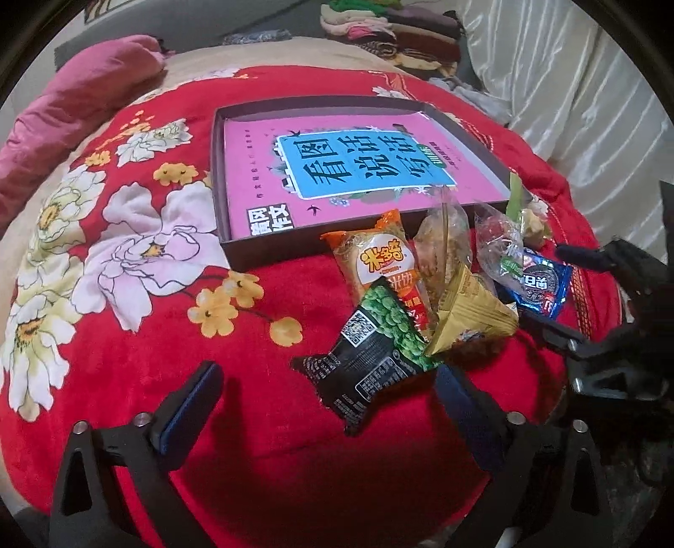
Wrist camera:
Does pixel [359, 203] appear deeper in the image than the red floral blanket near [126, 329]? Yes
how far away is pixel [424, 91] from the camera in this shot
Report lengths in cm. 45.1cm
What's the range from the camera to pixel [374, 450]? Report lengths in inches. 4.6in
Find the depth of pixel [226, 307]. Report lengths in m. 0.134m
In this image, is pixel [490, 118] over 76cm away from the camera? No
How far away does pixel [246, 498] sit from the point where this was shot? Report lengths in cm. 9.5cm
